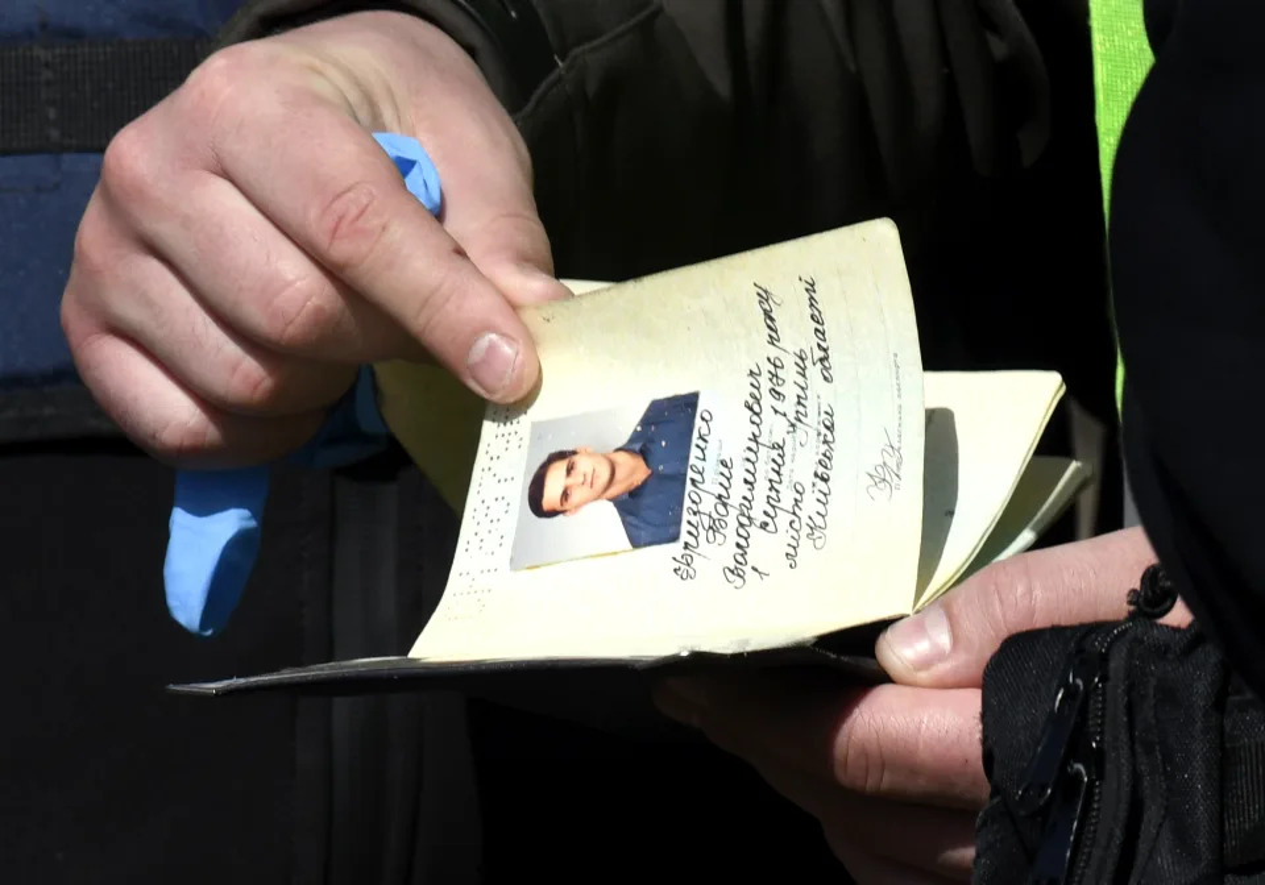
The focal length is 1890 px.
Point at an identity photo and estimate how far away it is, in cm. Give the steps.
Location: (605, 481)
Edge pixels: (510, 551), (697, 414)
Size in pixels = √((697 − 510)² + (551 − 414)²) = 232 px
Physical size ≈ 5.6 cm
Distance = focal length × physical size / size in pixels = 1890 × 5.6 / 232 = 45.6 cm
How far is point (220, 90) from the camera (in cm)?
46.8
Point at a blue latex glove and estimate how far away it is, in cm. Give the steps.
Location: (241, 493)
Edge pixels: (182, 623), (435, 173)
Size in pixels = √((435 − 182)² + (623 − 173)²) = 516 px
Physical size ≈ 13.4 cm
Distance = focal length × physical size / size in pixels = 1890 × 13.4 / 516 = 49.1 cm
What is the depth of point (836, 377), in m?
0.444
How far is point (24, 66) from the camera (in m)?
0.540
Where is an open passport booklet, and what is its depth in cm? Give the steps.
Location: (713, 477)
Edge pixels: (173, 688), (1062, 385)
Size in pixels = √((1062 − 173)² + (688 − 385)²) = 939 px
Physical size ≈ 22.3 cm
Distance = focal length × physical size / size in pixels = 1890 × 22.3 / 939 = 44.9 cm
